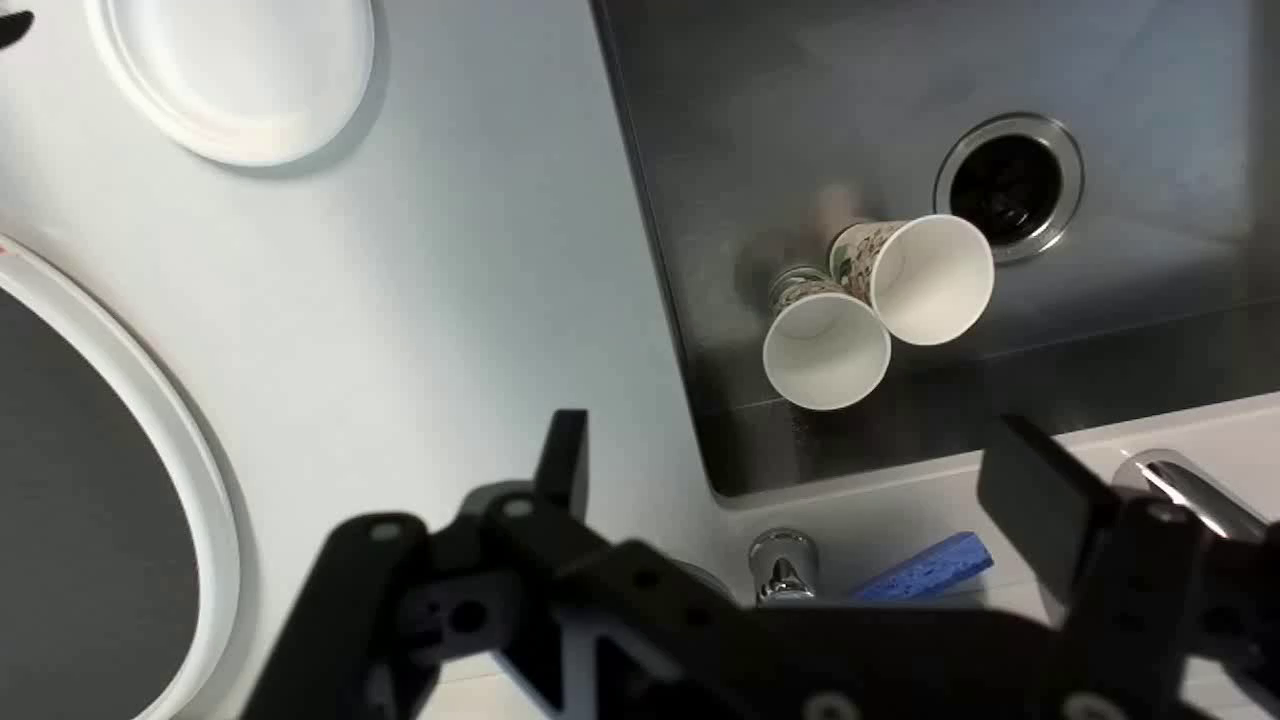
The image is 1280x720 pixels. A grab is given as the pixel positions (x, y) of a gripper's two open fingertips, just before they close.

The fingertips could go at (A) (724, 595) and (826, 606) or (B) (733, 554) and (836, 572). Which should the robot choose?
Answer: B

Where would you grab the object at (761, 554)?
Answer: [[731, 562], [835, 561]]

